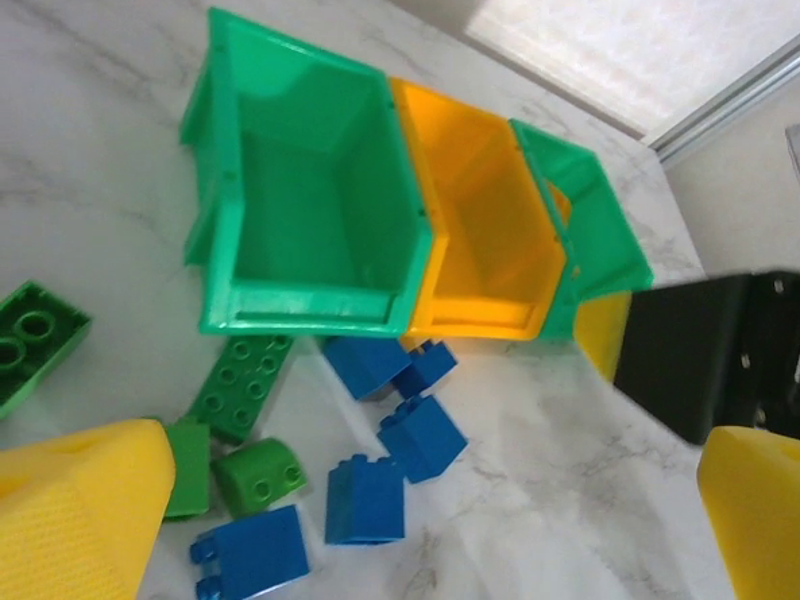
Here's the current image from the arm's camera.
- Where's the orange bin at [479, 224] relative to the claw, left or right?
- Right.
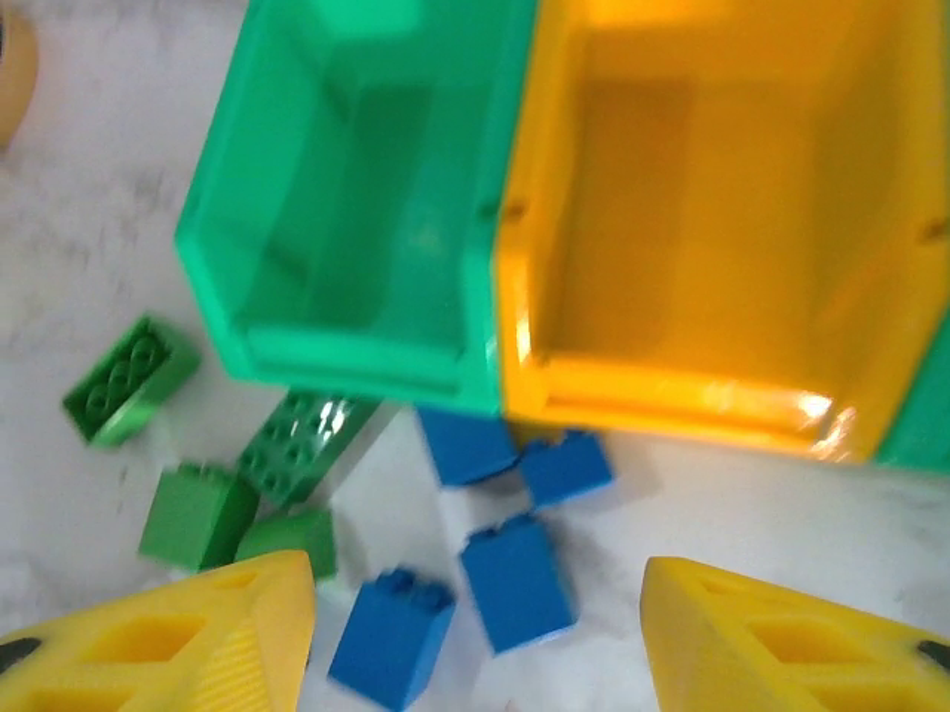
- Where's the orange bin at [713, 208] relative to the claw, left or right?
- Right.
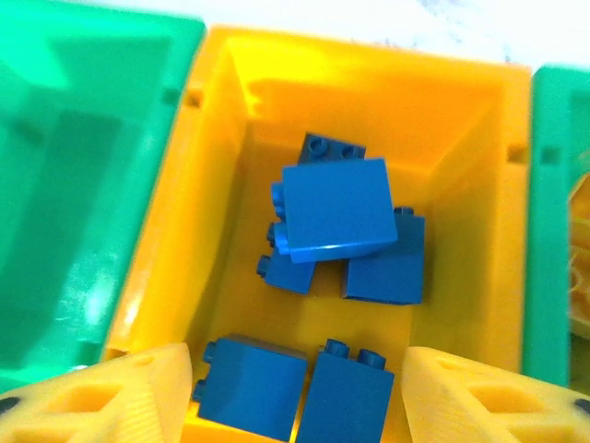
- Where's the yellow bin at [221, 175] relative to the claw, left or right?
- Left.
